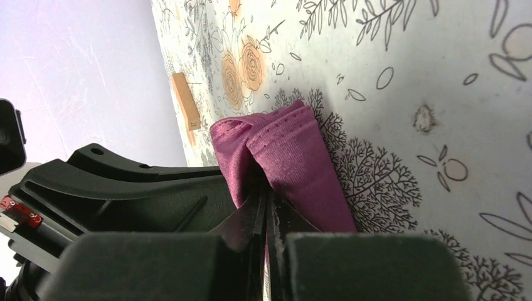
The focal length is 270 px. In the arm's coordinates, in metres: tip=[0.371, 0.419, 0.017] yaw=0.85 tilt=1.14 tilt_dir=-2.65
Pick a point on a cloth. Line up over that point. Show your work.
Cloth: pixel (276, 138)
Where the gripper would land: (283, 181)
Gap right in the image ≈ 0.026 m, ignoring height (the point only appears left of the landing spot because of the viewpoint)
Gap up in the image ≈ 0.044 m
Image right, in the arm's axes = (cos(yaw), sin(yaw)) = (cos(0.85), sin(0.85)) = (0.660, 0.751)
Image up, in the arm's axes = (-sin(yaw), cos(yaw)) = (-0.751, 0.660)
Move = gap right × image right + gap up × image up = 0.026 × (0.660, 0.751) + 0.044 × (-0.751, 0.660) = (-0.016, 0.049) m
Goal = tip + move = (0.371, 0.419) + (-0.016, 0.049) = (0.355, 0.468) m
Length of the move = √((-0.016)² + 0.049²) = 0.052 m
Lined up to begin with (within 0.02 m)? 0.052 ≥ 0.02, so no
